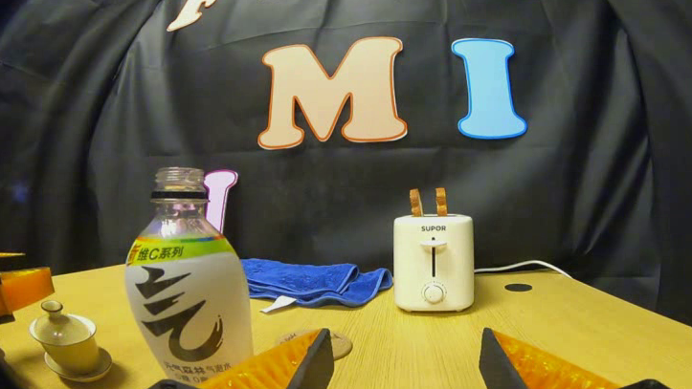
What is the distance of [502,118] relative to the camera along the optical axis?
2.080ft

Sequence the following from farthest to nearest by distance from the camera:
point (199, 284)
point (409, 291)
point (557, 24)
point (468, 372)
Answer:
point (557, 24) → point (409, 291) → point (468, 372) → point (199, 284)

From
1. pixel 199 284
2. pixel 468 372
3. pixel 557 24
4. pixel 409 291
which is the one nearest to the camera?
pixel 199 284

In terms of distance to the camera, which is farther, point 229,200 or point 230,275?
point 229,200

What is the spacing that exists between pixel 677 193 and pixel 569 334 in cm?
48.2

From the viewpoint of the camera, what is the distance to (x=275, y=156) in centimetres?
76.7

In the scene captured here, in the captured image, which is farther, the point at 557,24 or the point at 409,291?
the point at 557,24

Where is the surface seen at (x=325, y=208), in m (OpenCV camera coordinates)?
(-0.049, 0.039, 0.742)

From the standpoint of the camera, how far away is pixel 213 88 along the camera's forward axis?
800 mm

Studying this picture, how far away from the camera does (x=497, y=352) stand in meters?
0.111

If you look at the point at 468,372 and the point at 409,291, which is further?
the point at 409,291

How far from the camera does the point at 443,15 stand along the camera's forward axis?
26.98 inches

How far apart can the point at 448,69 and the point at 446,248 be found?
1.708 feet

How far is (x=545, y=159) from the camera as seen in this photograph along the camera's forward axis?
1.949ft

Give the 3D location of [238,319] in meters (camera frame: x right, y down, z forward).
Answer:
(-0.058, 0.071, 0.141)

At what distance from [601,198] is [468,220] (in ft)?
1.367

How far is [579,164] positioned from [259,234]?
0.816m

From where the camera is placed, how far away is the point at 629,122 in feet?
1.591

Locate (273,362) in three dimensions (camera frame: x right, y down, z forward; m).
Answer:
(-0.036, 0.082, 0.115)

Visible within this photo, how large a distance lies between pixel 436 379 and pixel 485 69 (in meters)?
0.740

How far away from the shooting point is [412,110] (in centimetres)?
69.7

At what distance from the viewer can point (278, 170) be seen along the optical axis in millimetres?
764

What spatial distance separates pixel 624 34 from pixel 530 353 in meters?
0.962
